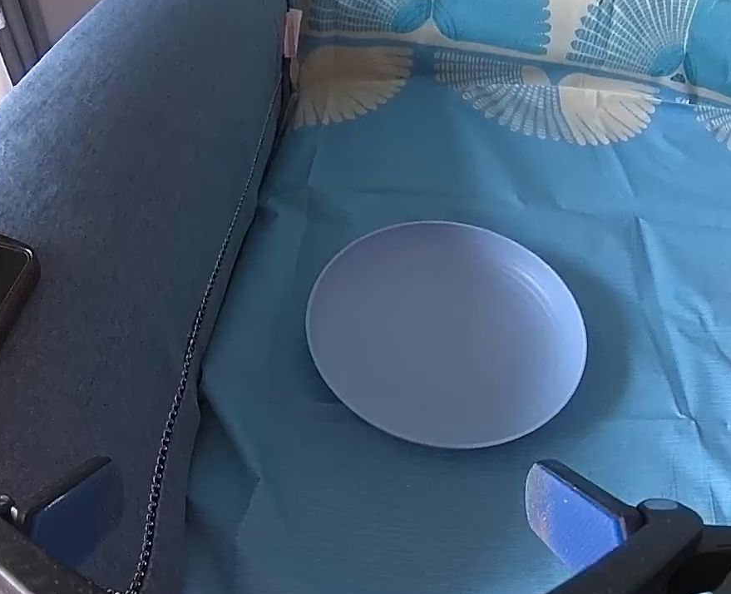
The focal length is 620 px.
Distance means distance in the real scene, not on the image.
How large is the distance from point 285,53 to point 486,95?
0.223 meters

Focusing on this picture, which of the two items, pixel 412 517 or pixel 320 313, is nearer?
pixel 412 517

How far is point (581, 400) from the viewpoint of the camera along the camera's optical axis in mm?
411

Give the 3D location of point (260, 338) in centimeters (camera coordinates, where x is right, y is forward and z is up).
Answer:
(-7.4, 43.6, -2.9)

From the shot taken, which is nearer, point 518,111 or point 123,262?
point 123,262

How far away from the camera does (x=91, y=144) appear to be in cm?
34.2

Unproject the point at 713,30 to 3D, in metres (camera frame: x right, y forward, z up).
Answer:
(0.412, 0.596, 0.313)

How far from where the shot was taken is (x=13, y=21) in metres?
0.787

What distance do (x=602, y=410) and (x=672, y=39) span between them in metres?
0.469

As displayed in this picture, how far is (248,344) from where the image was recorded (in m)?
0.429

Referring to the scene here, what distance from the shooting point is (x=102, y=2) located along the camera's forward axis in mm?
495

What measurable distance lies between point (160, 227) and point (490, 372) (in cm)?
23.4

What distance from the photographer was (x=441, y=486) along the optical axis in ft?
1.187

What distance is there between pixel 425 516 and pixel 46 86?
0.379 m

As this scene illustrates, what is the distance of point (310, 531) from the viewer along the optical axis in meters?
0.338

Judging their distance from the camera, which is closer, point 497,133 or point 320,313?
point 320,313

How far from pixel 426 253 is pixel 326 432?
0.165 meters

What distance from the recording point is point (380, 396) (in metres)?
0.389

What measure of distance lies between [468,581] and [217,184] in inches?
12.57

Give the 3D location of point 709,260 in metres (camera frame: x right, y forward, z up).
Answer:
(0.314, 0.502, 0.035)

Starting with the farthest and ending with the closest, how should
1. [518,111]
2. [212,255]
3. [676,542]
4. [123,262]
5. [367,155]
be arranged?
[518,111]
[367,155]
[212,255]
[123,262]
[676,542]

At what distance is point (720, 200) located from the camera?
55.6 cm

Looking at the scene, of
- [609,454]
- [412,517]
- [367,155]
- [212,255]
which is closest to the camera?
[412,517]
